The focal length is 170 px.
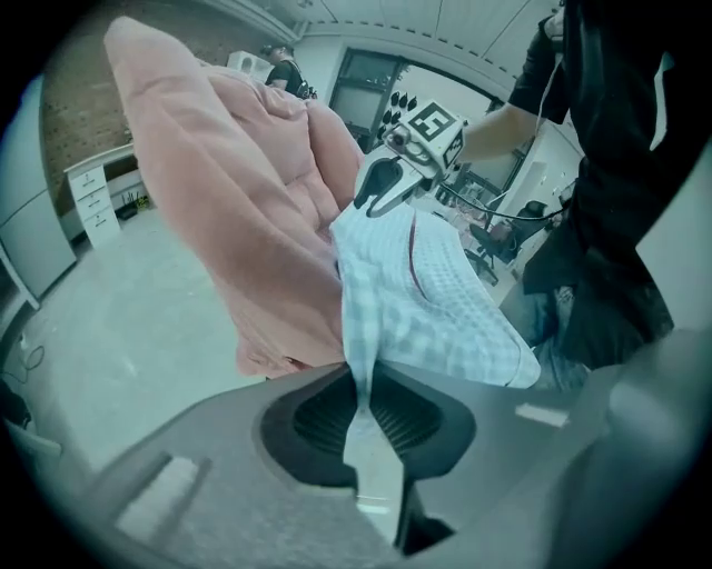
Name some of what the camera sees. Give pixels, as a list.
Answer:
- brick wall (62,112)

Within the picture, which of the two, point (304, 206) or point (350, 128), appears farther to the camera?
point (350, 128)

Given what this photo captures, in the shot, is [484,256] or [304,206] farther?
[484,256]

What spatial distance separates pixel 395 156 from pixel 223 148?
24.6 cm

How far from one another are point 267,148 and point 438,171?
0.951ft

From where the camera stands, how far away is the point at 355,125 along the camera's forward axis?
2.346 meters

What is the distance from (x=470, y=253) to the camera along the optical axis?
192.7 cm

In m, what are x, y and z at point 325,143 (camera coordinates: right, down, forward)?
(-0.094, -0.389, 0.403)

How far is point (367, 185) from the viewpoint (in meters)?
0.263

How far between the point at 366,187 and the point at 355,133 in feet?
10.692

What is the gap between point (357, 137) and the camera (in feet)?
8.099

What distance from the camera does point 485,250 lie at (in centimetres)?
174.4

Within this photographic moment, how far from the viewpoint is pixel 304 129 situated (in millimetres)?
333

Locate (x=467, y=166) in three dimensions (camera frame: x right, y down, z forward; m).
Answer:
(1.864, -1.936, 2.259)

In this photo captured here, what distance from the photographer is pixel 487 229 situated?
1.801 meters

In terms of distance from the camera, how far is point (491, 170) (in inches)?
84.67

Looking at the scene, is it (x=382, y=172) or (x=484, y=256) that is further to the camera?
(x=484, y=256)

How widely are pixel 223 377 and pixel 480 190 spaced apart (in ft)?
12.769
